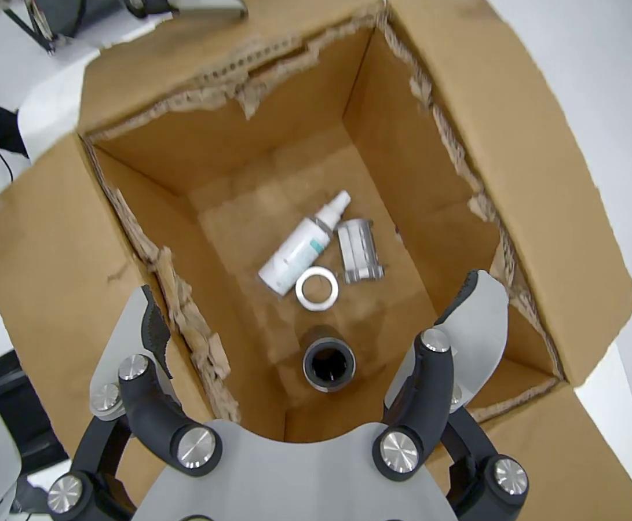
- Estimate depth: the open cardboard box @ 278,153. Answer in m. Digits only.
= 0.333
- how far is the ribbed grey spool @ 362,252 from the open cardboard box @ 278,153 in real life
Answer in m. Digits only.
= 0.157
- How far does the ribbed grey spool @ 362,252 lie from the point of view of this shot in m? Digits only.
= 0.299
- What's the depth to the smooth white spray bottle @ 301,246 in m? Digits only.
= 0.302
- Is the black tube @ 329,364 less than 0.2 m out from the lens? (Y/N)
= N
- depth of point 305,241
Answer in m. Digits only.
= 0.302
